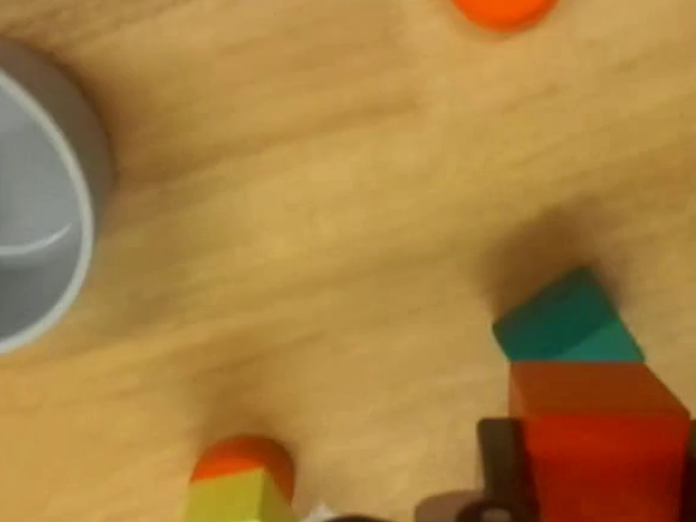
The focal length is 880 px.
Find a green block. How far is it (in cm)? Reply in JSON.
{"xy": [563, 328], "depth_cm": 28.5}
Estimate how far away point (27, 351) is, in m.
0.304
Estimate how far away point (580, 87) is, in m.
0.281
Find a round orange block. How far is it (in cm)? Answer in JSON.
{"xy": [238, 454], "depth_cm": 31.3}
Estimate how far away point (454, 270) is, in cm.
30.5
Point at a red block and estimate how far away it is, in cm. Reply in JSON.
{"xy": [605, 421], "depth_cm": 15.2}
